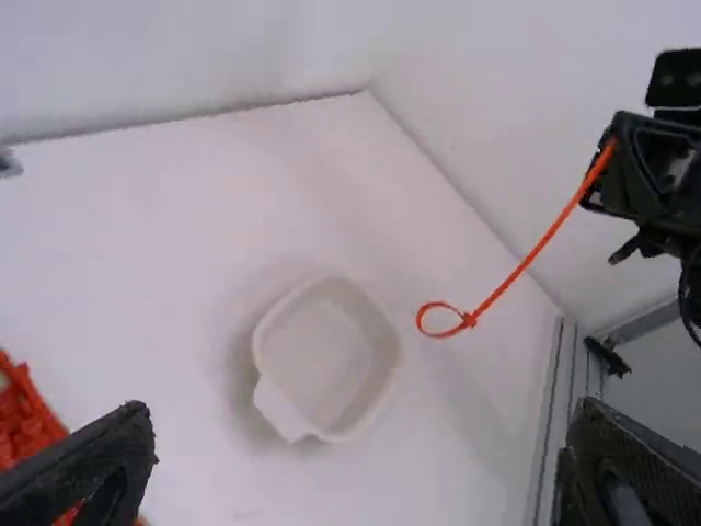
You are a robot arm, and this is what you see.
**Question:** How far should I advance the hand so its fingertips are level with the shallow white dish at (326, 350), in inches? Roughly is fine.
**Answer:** ~13 in

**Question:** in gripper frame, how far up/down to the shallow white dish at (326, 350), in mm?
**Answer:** down: 223 mm

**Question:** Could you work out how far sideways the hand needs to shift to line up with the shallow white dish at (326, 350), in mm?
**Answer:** left: 38 mm

